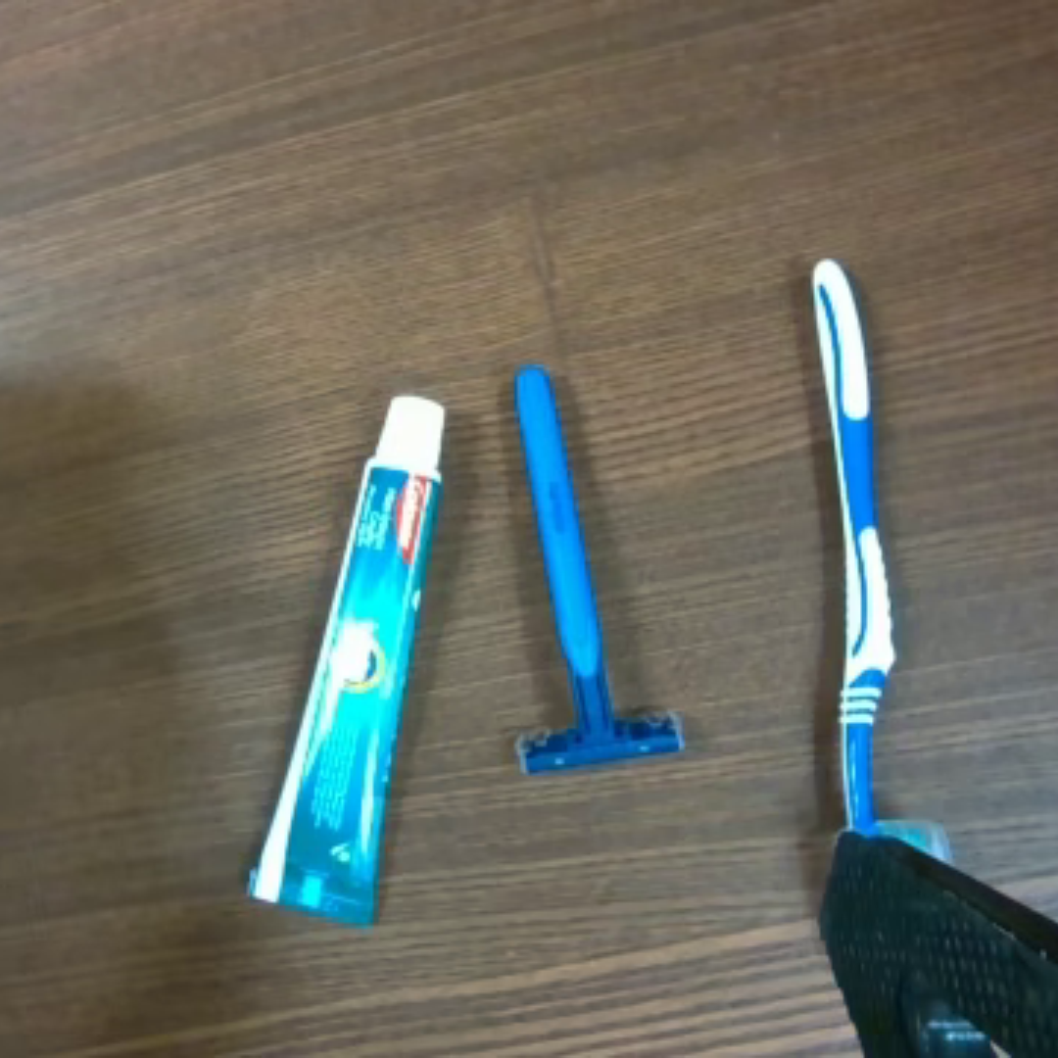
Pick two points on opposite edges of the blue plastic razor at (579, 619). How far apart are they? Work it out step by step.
True span ≈ 11.2 cm
Edges: (537, 364), (603, 761)
Apparent span = √((603 - 537)² + (761 - 364)²) = 402 px
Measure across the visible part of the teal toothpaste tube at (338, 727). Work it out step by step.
True span ≈ 14.0 cm
Edges: (311, 908), (388, 408)
Apparent span = √((388 - 311)² + (908 - 408)²) = 506 px
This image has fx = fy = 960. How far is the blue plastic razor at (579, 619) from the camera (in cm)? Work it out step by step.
Depth = focal length × true span / apparent span = 960 × 11.2 / 402 = 26.7 cm
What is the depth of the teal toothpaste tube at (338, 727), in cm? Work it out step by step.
Depth = focal length × true span / apparent span = 960 × 14.0 / 506 = 26.6 cm
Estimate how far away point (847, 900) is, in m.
0.092
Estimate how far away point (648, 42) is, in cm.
30.8
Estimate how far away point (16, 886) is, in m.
0.278
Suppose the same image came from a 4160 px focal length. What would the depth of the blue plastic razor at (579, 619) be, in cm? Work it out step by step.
Depth = focal length × true span / apparent span = 4160 × 11.2 / 402 = 115.9 cm
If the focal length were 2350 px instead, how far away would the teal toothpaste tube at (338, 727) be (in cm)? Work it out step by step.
Depth = focal length × true span / apparent span = 2350 × 14.0 / 506 = 65.0 cm
